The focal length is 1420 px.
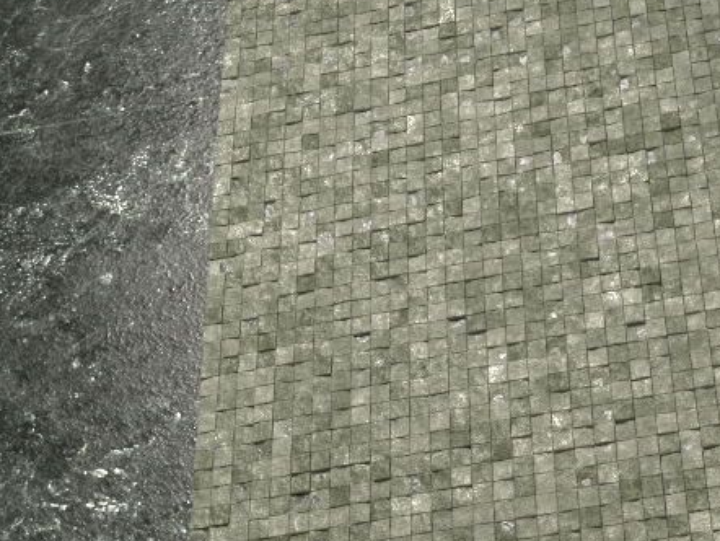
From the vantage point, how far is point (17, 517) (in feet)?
5.09

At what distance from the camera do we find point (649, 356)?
1385 millimetres

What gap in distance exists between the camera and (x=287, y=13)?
176 centimetres

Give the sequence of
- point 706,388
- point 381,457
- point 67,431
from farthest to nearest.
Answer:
point 67,431
point 381,457
point 706,388

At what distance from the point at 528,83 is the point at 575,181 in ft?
0.49

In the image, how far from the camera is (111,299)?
1.65 metres

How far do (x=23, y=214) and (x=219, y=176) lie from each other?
24cm

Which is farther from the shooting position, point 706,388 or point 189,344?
point 189,344

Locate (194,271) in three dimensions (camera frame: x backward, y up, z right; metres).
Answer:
(-1.63, 0.00, -0.17)

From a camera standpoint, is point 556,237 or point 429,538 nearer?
point 429,538

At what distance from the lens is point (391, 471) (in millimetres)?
1423

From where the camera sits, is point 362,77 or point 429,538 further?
point 362,77

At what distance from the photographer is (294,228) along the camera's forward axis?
161 centimetres

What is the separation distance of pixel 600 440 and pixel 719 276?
21cm

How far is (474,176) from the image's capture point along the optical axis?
5.10ft

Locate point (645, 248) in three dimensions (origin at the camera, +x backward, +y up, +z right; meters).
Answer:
(-1.44, 0.02, 0.29)

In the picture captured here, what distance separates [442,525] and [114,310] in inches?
18.5

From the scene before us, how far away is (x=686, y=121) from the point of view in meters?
1.49

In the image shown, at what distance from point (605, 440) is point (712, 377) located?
0.40ft

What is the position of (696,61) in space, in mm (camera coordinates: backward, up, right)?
(-1527, 231, 366)

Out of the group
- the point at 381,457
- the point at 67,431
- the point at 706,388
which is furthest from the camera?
the point at 67,431

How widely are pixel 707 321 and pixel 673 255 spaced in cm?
9

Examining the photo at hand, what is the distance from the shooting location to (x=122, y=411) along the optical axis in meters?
1.57
